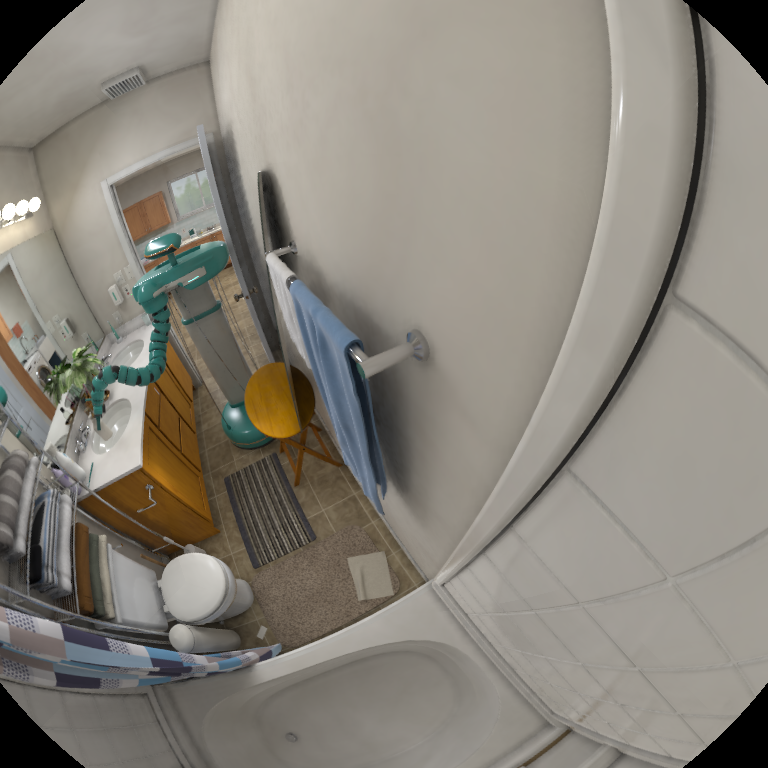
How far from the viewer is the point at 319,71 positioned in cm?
24.0

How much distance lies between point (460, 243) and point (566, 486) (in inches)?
9.12

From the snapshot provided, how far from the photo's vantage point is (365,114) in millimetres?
234

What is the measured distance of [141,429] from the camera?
1099 mm

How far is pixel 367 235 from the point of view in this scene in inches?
14.57

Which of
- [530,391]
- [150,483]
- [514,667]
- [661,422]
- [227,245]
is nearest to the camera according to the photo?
[661,422]

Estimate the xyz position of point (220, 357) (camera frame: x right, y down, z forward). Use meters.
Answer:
(-1.108, -0.180, 1.771)

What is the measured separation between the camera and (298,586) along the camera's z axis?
1336mm

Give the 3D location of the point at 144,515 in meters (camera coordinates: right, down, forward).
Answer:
(-1.328, 0.729, 1.126)

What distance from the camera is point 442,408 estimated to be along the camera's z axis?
404 mm

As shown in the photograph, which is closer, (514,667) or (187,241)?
(514,667)

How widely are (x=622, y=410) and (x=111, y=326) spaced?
114.69 inches

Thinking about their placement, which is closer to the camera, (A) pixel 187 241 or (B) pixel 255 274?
(B) pixel 255 274

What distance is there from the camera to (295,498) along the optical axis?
1.742 metres

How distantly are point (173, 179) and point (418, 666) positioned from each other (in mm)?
7281

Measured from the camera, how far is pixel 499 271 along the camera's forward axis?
21.2 cm

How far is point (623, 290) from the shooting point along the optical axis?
0.339 ft

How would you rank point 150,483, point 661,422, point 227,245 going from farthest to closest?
point 227,245, point 150,483, point 661,422

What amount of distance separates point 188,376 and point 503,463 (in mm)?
2857

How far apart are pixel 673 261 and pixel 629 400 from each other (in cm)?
8.5

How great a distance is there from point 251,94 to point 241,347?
9.153 ft

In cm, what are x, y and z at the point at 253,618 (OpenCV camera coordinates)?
(-74.9, 134.5, 118.4)

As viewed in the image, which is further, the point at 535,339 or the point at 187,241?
the point at 187,241
